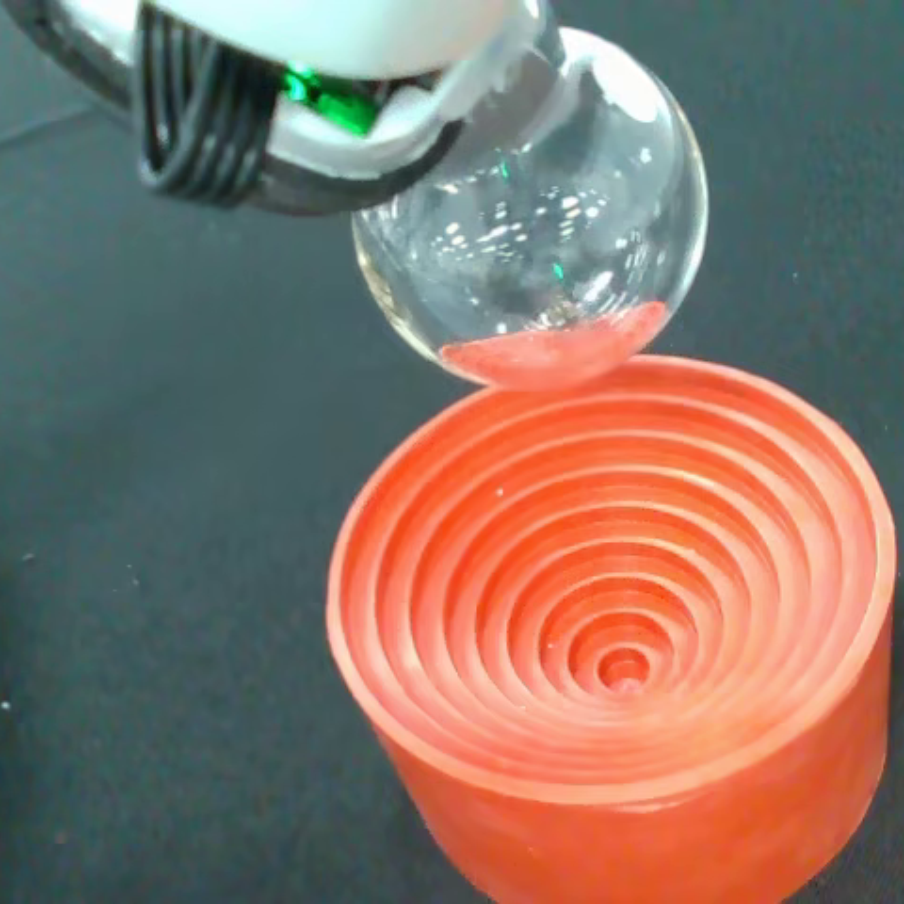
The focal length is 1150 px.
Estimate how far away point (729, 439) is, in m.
0.222
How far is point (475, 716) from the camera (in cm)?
20.2
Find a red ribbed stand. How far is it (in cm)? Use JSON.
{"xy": [622, 622], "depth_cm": 23.3}
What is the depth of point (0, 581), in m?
0.307
